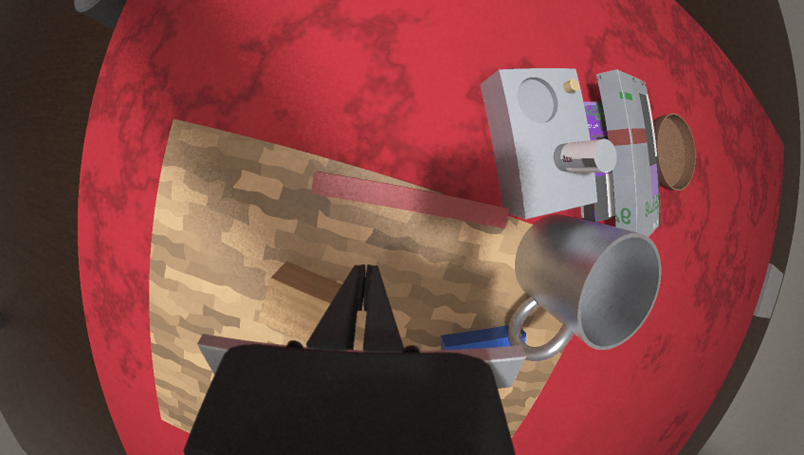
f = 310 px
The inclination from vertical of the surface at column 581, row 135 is 90°.
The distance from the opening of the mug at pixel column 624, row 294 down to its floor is 82 millimetres.
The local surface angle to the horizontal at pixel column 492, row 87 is 90°.
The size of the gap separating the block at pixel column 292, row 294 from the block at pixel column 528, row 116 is 130 millimetres.
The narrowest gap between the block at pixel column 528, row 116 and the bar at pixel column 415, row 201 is 5 millimetres.
